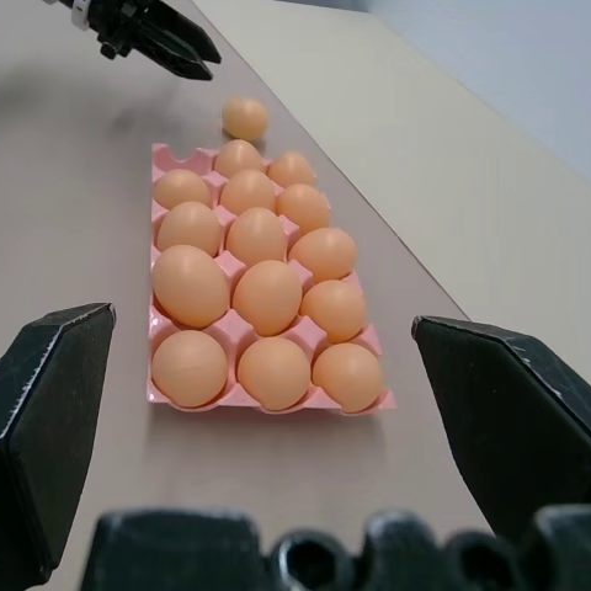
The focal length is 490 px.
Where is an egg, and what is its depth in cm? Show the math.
Pixel: (273, 368)
Opposite edges: (250, 346), (301, 398)
Apparent size = sqrt((301 - 250)**2 + (398 - 346)**2) = 73 px
Actual size ~ 3.7 cm
Depth = focal length * actual size / apparent size = 490 * 3.7 / 73 = 24.8 cm
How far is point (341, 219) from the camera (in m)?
0.42
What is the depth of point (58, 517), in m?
0.07
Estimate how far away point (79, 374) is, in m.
0.08
